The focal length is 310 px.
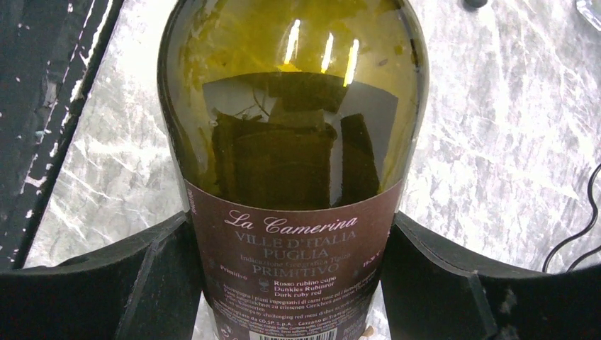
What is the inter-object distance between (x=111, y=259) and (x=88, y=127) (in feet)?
0.525

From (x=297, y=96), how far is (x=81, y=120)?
0.642 ft

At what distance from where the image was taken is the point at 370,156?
0.233 ft

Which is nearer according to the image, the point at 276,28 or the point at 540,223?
the point at 276,28

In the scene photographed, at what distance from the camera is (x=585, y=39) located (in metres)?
0.295

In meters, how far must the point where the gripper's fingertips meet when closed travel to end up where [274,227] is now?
0.078

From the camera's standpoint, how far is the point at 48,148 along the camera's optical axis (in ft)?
0.630

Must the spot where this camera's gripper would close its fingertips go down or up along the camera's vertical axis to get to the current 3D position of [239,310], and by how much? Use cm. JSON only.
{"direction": "down", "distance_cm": 2.5}

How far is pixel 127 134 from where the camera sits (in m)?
0.203

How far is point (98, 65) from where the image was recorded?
0.643 feet

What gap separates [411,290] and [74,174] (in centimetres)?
21.2

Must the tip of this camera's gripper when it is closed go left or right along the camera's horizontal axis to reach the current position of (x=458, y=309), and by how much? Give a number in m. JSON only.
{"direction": "right", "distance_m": 0.036}

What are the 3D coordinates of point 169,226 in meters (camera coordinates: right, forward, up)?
(-0.047, 0.105, -0.020)

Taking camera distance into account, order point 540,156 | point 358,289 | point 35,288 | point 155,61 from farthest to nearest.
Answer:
point 540,156, point 155,61, point 358,289, point 35,288

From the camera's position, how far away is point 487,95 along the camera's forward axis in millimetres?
271

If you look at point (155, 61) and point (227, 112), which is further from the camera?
point (155, 61)

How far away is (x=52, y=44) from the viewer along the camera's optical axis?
188 millimetres

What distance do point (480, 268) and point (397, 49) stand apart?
0.052 meters

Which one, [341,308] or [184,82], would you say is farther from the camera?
[341,308]

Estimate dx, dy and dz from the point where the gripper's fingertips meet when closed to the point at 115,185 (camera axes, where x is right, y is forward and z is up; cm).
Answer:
(-12.1, 5.4, 0.8)

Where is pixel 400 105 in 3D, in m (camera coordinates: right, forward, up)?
(0.022, 0.072, 0.015)

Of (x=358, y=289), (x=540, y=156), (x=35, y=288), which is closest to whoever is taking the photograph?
(x=35, y=288)

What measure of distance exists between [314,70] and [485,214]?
0.278 meters

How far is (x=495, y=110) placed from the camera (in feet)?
0.900

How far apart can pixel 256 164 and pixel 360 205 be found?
0.027 meters

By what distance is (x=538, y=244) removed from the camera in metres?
0.298

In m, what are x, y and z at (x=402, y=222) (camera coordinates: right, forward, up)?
(0.034, 0.107, -0.019)
